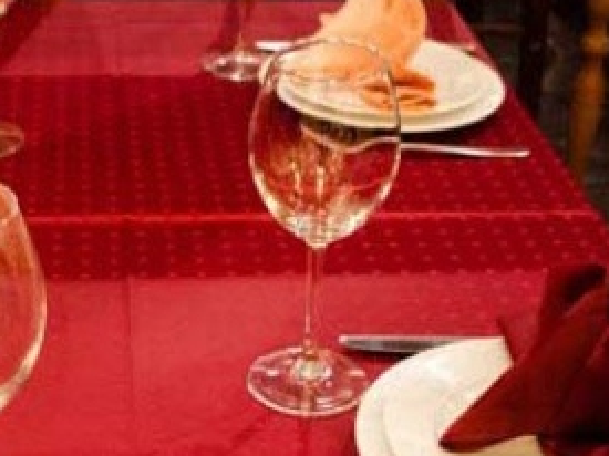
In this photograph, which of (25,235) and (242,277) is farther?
(242,277)

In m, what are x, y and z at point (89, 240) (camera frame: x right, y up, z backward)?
(-0.16, -0.01, -1.16)

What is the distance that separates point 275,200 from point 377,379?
0.13m

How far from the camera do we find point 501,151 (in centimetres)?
134

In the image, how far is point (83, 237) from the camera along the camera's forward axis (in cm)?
116

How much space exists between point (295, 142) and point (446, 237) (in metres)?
0.25

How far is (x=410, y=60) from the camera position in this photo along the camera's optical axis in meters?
1.43

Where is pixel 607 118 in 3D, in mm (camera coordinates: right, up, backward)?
(660, 241, -3447)

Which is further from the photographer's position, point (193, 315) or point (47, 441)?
point (193, 315)

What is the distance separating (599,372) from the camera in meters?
0.87

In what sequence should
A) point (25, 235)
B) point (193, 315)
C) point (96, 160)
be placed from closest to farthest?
point (25, 235) < point (193, 315) < point (96, 160)

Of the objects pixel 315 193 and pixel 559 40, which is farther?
pixel 559 40

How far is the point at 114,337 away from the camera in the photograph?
1.02 meters

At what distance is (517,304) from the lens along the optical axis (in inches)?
43.5

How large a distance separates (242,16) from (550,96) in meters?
1.98

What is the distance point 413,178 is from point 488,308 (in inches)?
8.7

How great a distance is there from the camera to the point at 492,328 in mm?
1073

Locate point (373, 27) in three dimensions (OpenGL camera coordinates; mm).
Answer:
(60, 178, -1375)

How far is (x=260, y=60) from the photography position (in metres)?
1.50

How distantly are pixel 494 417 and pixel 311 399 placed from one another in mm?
130

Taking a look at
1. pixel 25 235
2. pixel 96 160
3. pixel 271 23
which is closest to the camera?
pixel 25 235

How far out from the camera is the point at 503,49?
3.83 meters

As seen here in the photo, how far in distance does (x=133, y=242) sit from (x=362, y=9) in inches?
14.3
